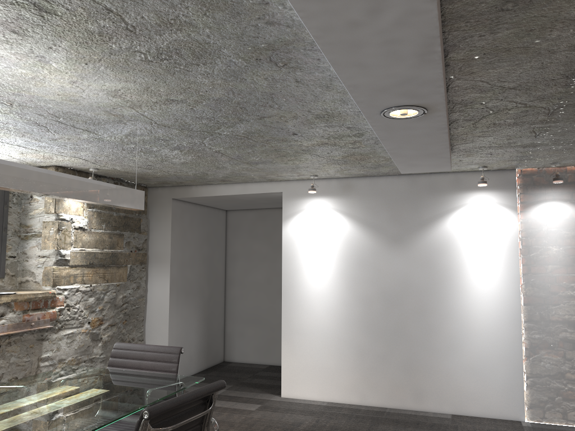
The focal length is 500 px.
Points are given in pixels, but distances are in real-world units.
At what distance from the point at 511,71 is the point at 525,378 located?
9.72ft

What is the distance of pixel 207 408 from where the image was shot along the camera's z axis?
209cm

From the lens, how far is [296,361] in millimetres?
4869

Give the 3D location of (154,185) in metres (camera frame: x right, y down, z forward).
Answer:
(-1.46, -0.33, 5.45)

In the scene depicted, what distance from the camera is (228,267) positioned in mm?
6690

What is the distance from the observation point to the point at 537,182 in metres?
3.25

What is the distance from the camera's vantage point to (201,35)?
1797mm

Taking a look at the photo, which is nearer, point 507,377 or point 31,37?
point 31,37

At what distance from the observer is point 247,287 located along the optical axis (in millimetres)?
6571

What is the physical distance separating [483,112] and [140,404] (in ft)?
7.46

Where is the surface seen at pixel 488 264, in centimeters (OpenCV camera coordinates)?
(177, 43, 438)

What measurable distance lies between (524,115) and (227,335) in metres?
4.88

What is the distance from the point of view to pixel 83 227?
4549 millimetres

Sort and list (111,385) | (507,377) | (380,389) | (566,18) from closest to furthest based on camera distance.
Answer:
(566,18), (111,385), (507,377), (380,389)

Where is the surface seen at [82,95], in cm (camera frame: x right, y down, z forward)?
(-101, -59, 247)

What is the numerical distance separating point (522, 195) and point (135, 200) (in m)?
2.98

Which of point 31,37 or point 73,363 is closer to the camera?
point 31,37

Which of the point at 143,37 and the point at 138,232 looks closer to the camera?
the point at 143,37

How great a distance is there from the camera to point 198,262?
6011 mm

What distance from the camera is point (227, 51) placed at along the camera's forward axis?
6.36 ft

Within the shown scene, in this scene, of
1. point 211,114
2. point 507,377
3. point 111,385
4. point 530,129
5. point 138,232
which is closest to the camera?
point 111,385

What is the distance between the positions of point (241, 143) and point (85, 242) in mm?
2052

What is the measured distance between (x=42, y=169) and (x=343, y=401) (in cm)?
355
